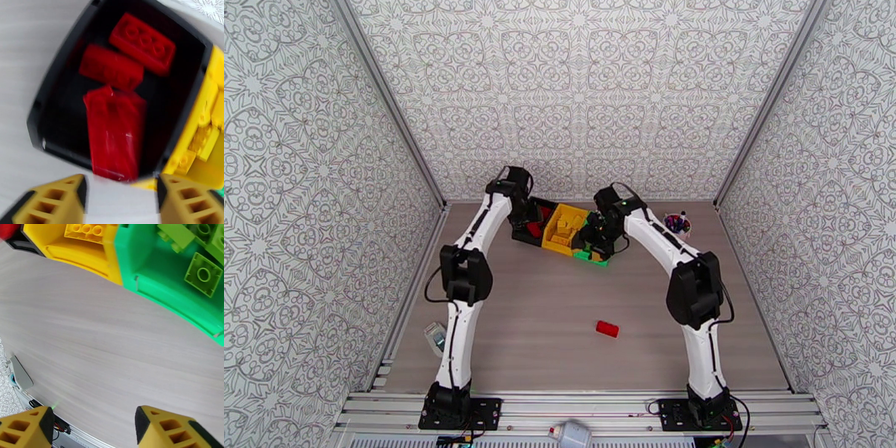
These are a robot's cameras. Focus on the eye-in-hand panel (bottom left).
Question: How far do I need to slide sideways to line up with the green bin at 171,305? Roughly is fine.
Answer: Probably 7 cm to the right.

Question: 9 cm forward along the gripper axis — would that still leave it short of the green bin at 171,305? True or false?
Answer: False

